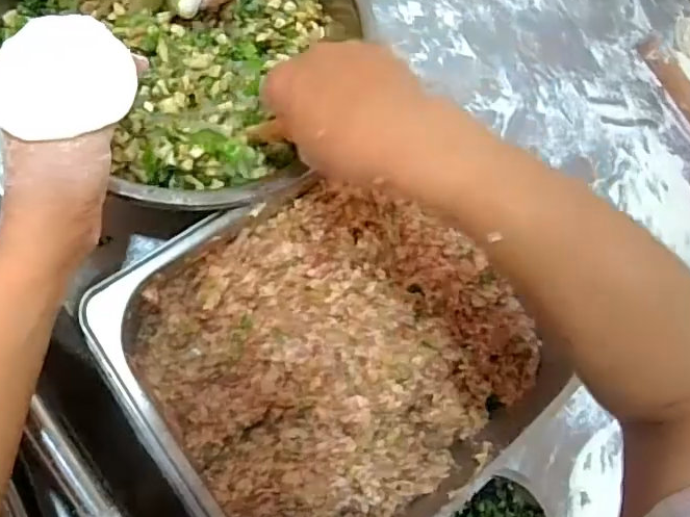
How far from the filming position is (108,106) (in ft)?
0.927

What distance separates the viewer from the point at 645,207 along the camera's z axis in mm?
684

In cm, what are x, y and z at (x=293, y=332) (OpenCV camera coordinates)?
(-3.5, 5.2, 44.8)

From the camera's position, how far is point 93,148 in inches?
11.07

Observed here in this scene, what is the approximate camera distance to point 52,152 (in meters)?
0.271

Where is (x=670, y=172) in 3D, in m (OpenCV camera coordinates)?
(0.411, -0.097, 0.714)

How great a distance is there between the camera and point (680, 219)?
716 millimetres

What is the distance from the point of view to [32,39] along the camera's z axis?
0.917ft

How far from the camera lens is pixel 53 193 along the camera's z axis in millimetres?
272

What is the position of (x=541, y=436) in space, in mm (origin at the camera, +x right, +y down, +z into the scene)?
(192, 163, 570)

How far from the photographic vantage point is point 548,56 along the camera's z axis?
2.191ft

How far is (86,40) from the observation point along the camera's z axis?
28.6 centimetres
